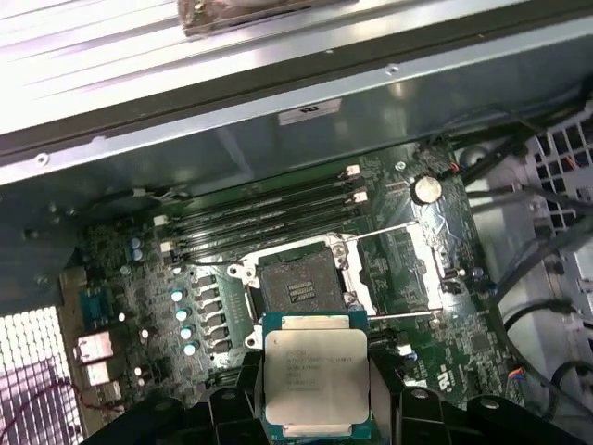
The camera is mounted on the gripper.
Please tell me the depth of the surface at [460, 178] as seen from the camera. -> 0.287 m
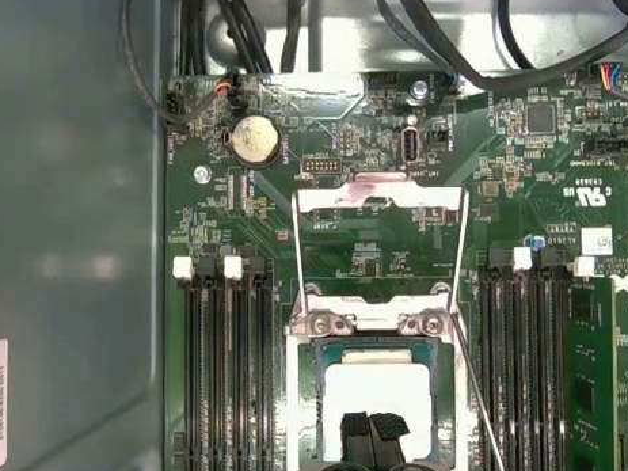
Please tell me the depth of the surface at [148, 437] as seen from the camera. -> 0.220 m
